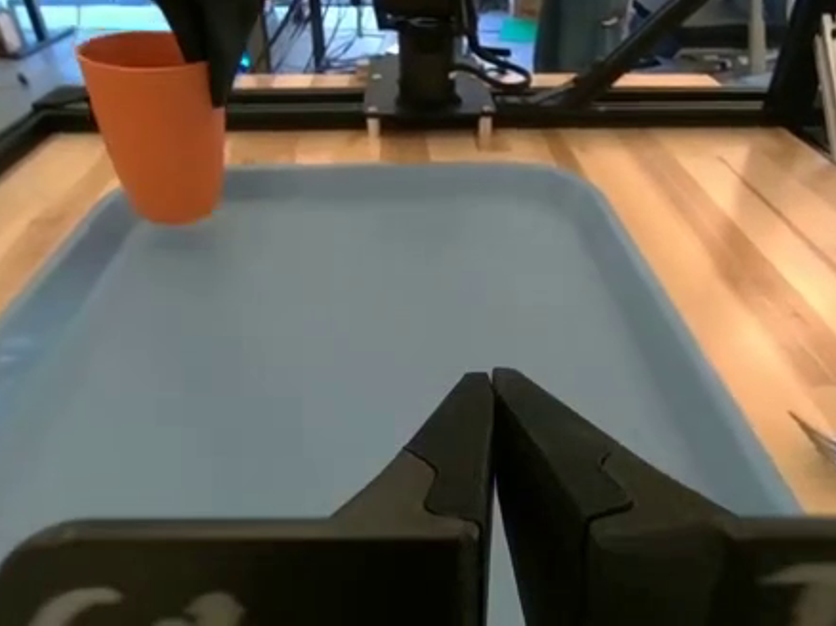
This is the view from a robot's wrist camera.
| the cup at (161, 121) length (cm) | 11.6 |
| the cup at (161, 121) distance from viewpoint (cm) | 34.4 |
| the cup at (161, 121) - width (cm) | 6.6 |
